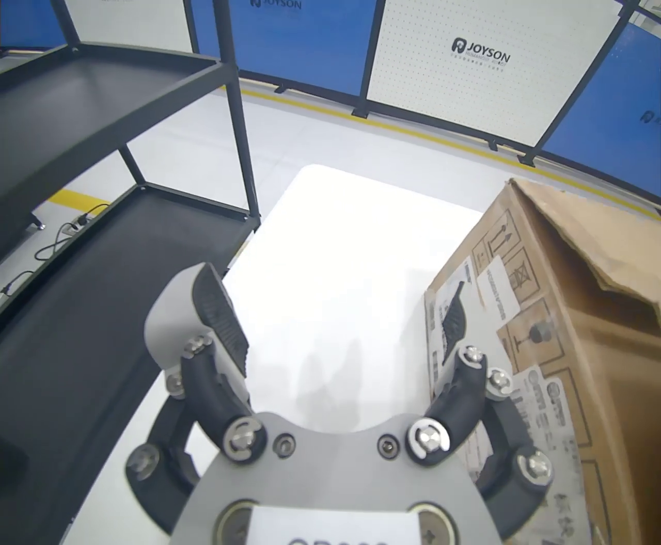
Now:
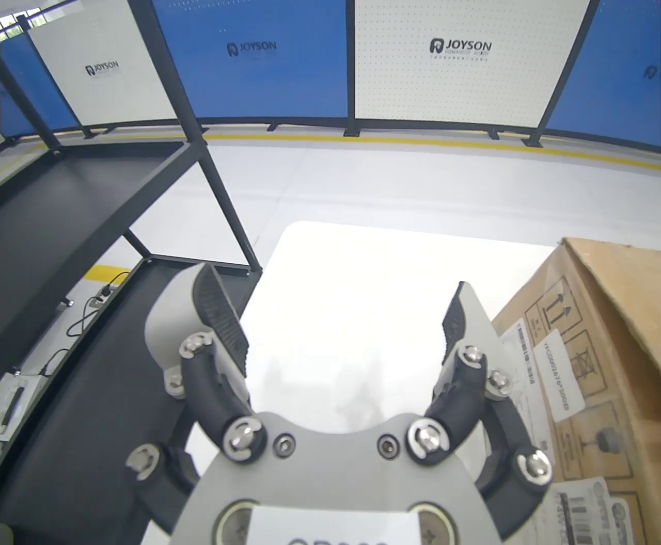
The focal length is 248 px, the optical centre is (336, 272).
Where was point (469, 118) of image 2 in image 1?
[474, 124]
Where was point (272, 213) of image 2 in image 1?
[268, 175]
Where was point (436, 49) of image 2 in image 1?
[457, 49]
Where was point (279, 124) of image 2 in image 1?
[288, 88]
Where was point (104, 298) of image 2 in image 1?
[79, 227]
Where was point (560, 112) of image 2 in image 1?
[557, 137]
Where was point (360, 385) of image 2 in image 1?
[358, 303]
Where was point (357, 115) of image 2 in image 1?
[369, 97]
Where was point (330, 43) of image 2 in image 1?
[356, 17]
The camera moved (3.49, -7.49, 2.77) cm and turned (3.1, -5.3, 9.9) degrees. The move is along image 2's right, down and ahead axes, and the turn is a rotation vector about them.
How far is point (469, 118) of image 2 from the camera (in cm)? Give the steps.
In image 1: (474, 124)
Lens distortion: small
Corrected for the turn = (474, 124) rotated by (-3.1, 5.3, -9.9) degrees = (473, 111)
Parallax in y = 111 - 118 = -7 px, too small to triangulate
Estimated depth: about 184.9 cm
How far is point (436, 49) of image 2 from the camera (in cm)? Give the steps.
In image 1: (457, 49)
Lens distortion: too large to triangulate
Estimated depth: about 156.7 cm
